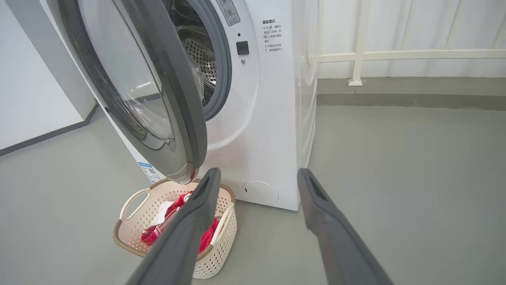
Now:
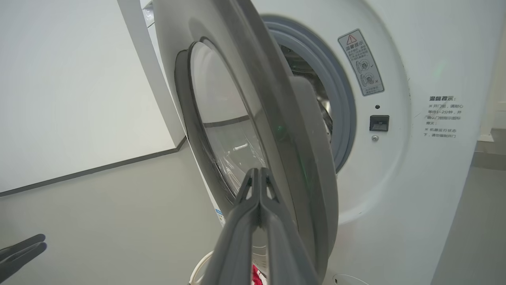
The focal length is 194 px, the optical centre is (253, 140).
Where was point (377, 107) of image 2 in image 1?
[239, 34]
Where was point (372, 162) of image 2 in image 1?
[245, 81]
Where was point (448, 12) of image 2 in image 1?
out of view
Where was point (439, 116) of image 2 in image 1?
[270, 35]
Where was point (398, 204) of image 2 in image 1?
[263, 109]
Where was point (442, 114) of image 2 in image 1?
[271, 33]
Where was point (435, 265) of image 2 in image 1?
[293, 149]
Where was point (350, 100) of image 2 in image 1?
[222, 31]
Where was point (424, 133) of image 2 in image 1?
[265, 49]
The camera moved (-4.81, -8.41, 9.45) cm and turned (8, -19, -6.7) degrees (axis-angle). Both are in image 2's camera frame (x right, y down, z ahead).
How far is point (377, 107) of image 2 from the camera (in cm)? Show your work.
In image 1: (239, 34)
Lens distortion: small
Without the rotation = (239, 34) rotated by (-8, 19, 6.7) degrees = (314, 66)
Disparity in x = 314 - 377 = -63 px
Pixels from centre = 314 - 253 = 61 px
Depth = (focal length * move right - pixels from centre * move ahead) / disparity = (194 * (-4.81) - 61 * 9.45) / (-63) = (-933.14 - 576.45) / (-63) = -1509.59 / (-63) = 24.0 cm
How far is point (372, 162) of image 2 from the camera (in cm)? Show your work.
In image 1: (245, 81)
Lens distortion: small
Without the rotation = (245, 81) rotated by (-8, 19, 6.7) degrees = (316, 111)
Disparity in x = 316 - 372 = -56 px
Pixels from centre = 316 - 253 = 63 px
Depth = (focal length * move right - pixels from centre * move ahead) / disparity = (194 * (-4.81) - 63 * 9.45) / (-56) = (-933.14 - 595.35) / (-56) = -1528.49 / (-56) = 27.3 cm
